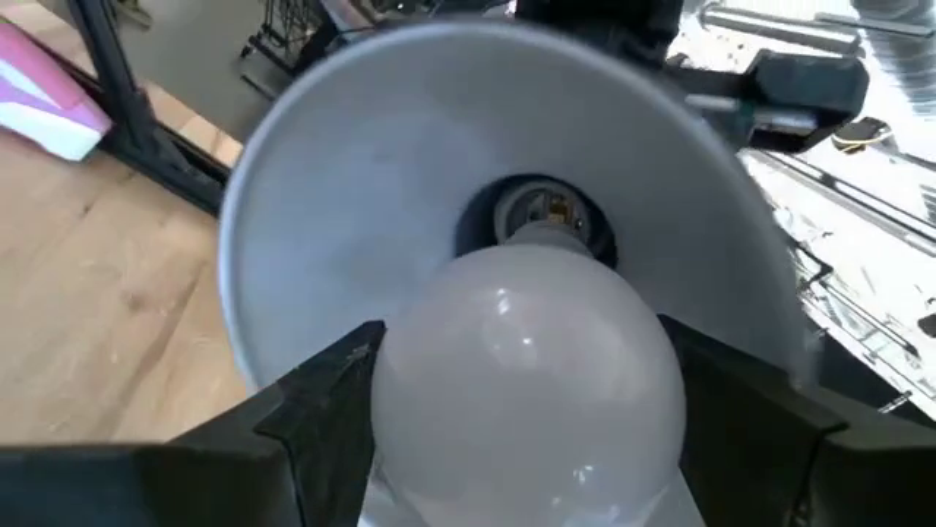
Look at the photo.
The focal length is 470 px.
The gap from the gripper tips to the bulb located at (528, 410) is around 3.2 cm.
